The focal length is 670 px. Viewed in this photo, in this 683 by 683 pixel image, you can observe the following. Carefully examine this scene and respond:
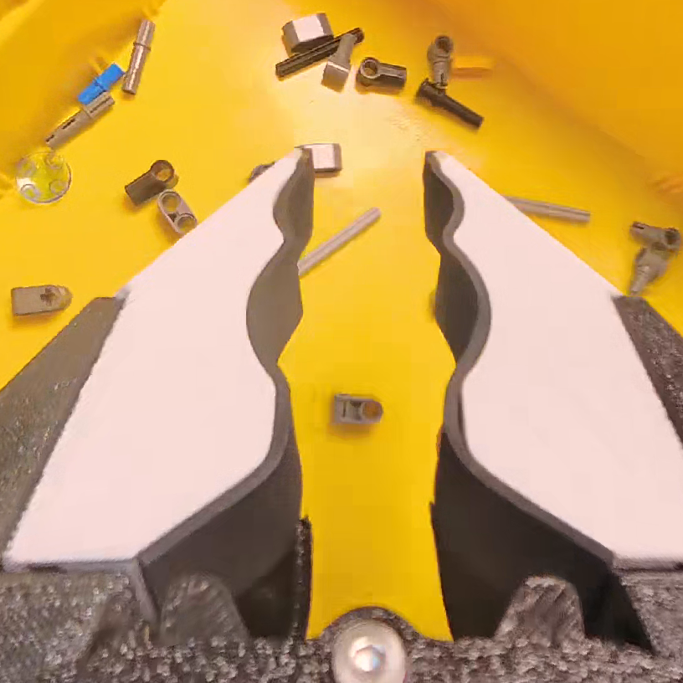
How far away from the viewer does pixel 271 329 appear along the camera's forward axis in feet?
0.329

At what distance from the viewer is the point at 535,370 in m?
0.083

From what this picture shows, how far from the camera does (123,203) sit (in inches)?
8.06

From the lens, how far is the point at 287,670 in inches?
2.22

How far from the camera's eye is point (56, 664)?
62mm

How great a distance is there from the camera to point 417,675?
0.056 metres

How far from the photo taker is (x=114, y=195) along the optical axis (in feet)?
0.670

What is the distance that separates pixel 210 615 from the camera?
63mm
